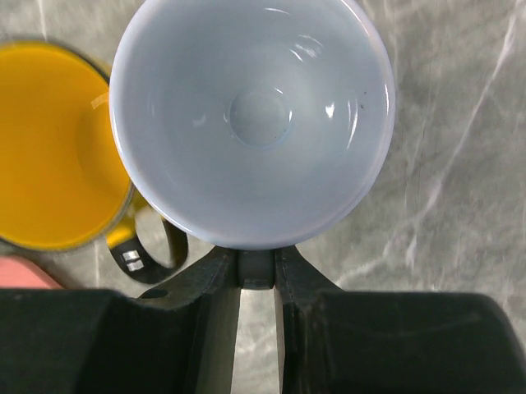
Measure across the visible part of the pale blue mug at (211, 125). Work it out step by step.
Actual size ≈ 8.4 cm
Edges: (113, 125), (393, 125)
Apparent size = 393 - 113 = 280 px
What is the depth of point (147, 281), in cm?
14.9
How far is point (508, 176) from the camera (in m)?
0.202
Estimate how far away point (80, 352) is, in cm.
3.1
